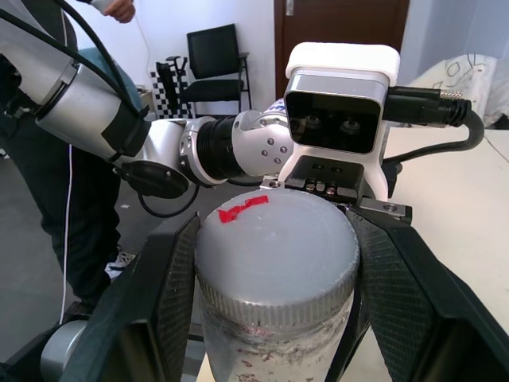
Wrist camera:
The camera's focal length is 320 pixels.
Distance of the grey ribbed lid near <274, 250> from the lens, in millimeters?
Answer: 88 millimeters.
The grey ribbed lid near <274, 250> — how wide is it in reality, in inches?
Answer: 2 inches.
